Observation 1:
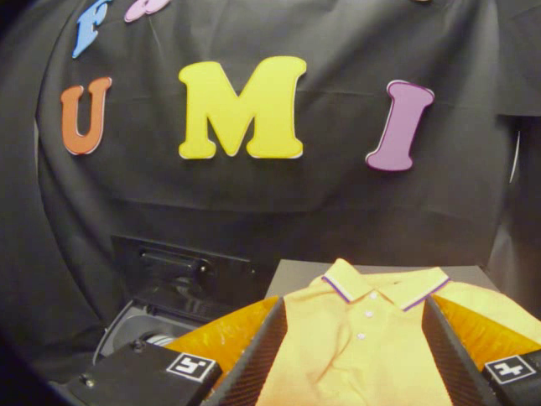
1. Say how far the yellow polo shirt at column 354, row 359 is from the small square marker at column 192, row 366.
My estimate is 210 mm.
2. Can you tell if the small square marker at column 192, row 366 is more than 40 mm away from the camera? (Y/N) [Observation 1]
Y.
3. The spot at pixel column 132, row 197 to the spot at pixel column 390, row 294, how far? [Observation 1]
Estimated: 889 mm.
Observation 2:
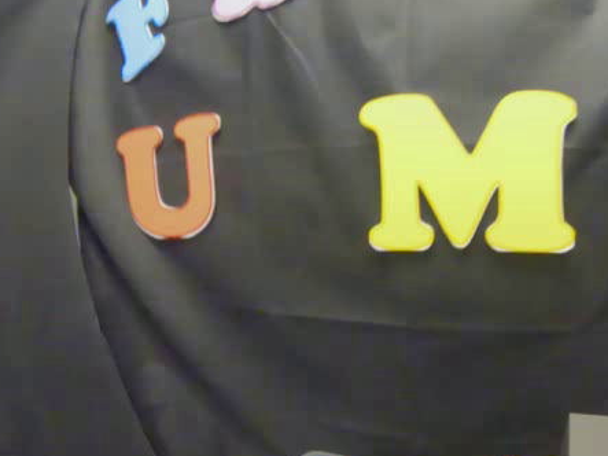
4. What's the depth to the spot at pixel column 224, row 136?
It's about 923 mm away.
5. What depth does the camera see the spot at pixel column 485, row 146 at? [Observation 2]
Around 678 mm.
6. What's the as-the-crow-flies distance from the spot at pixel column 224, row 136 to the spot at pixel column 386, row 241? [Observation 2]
I get 433 mm.
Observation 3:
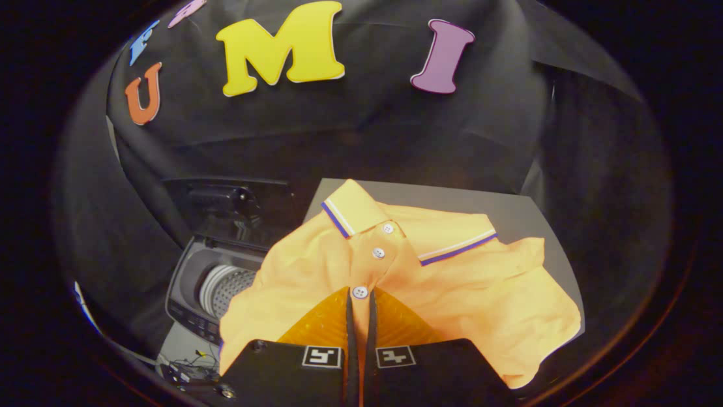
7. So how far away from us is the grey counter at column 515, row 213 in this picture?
Approximately 252 mm.
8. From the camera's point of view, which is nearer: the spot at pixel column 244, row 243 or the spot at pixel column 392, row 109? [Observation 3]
The spot at pixel column 244, row 243 is closest.
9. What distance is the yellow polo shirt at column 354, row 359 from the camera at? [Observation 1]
It's about 216 mm away.
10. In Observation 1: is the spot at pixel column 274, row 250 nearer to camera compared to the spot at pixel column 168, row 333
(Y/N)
N.
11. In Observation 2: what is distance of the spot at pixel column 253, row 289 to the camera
The spot at pixel column 253, row 289 sits about 963 mm away.
